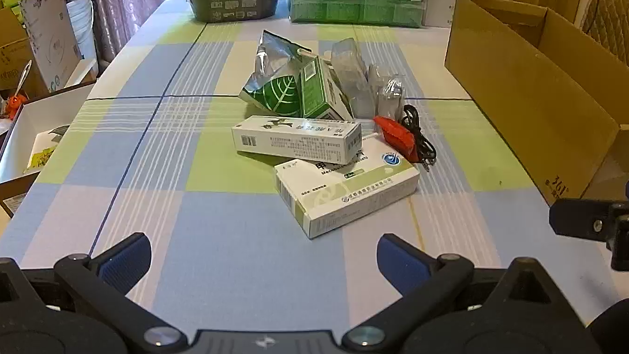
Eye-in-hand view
| spatial distance the cardboard box at (561, 99) to the white box at (330, 141) | 10 in |
| the white box at (330, 141) max extent | 5 in |
| distance from camera to the white box at (330, 141) | 12 in |
